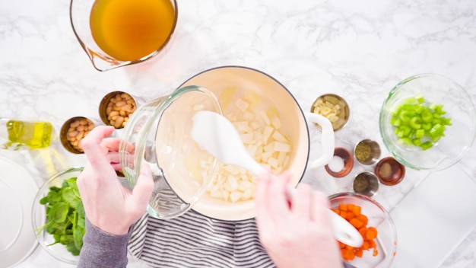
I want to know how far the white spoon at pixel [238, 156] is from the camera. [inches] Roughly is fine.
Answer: The white spoon at pixel [238, 156] lies at roughly 32 inches from the camera.
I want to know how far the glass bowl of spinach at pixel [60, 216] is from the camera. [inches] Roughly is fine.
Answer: The glass bowl of spinach at pixel [60, 216] lies at roughly 36 inches from the camera.
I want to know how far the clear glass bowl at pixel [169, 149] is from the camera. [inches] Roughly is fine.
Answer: The clear glass bowl at pixel [169, 149] lies at roughly 33 inches from the camera.
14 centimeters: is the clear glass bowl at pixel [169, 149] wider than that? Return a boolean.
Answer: true
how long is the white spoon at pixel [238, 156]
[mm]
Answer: The true length of the white spoon at pixel [238, 156], not its pixel size, is 287 millimeters.
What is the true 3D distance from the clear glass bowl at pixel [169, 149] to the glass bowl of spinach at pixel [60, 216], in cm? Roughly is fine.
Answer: As the crow flies, the clear glass bowl at pixel [169, 149] to the glass bowl of spinach at pixel [60, 216] is 23 centimeters.
